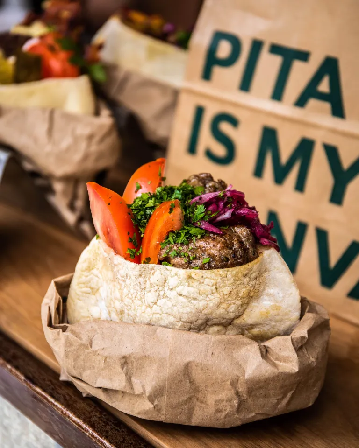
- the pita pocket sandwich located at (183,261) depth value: 0.433 metres
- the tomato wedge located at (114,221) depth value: 0.442 metres
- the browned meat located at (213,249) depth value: 0.434 metres
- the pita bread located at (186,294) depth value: 0.431 metres
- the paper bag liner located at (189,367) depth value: 0.420 metres
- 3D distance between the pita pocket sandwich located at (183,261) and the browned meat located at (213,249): 0.018 metres
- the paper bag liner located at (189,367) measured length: 0.146 metres
